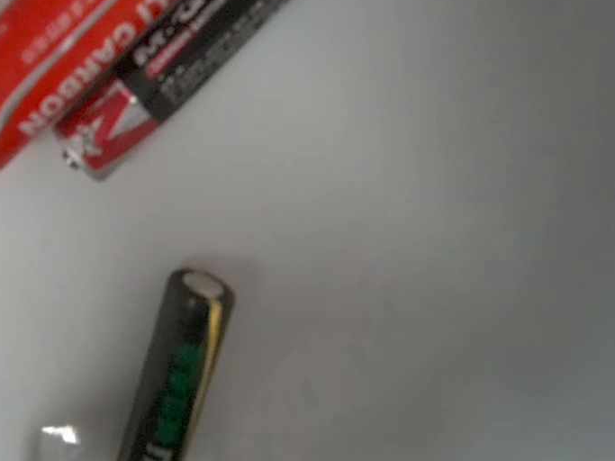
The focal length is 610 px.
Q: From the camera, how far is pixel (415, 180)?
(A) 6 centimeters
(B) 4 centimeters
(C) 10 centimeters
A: (C) 10 centimeters
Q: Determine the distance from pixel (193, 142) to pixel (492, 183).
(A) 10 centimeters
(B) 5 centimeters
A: (B) 5 centimeters
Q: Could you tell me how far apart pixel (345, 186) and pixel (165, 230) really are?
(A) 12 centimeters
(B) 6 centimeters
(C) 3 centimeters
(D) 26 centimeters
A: (C) 3 centimeters
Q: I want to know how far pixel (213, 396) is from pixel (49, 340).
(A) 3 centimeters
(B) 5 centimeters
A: (A) 3 centimeters
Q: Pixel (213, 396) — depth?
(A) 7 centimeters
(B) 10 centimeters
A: (B) 10 centimeters
